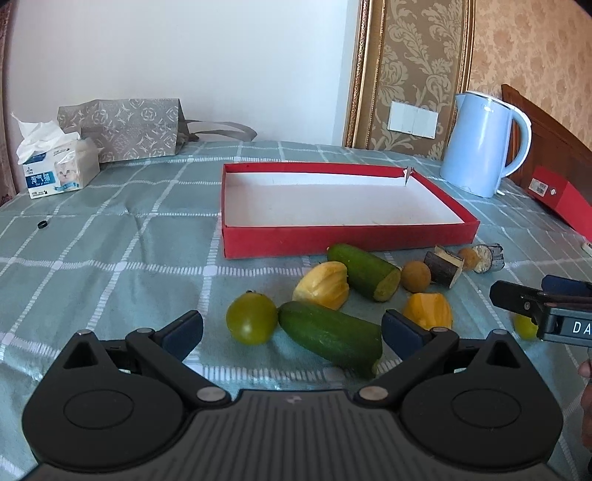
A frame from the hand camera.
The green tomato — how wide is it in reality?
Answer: Something like 3.3 cm.
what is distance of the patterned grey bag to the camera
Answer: 43.9 cm or so.
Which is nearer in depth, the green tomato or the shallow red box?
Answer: That's the green tomato.
